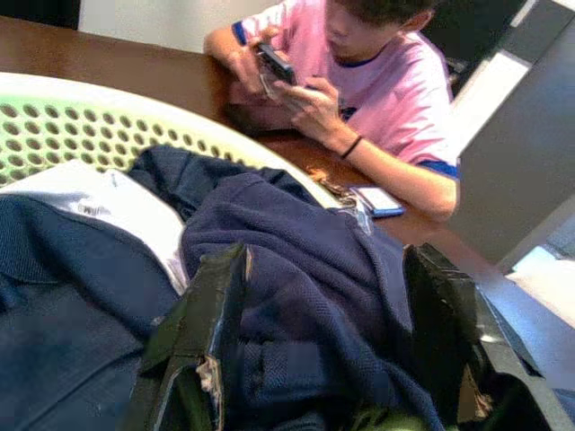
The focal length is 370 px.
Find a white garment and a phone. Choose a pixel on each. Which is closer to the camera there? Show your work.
White garment: at (109, 197), depth ~ 20.6 cm
Phone: at (382, 206), depth ~ 51.0 cm
Depths: 20.6 < 51.0
Answer: white garment
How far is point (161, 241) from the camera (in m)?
0.193
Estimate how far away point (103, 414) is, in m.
0.132
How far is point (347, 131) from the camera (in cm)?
58.6
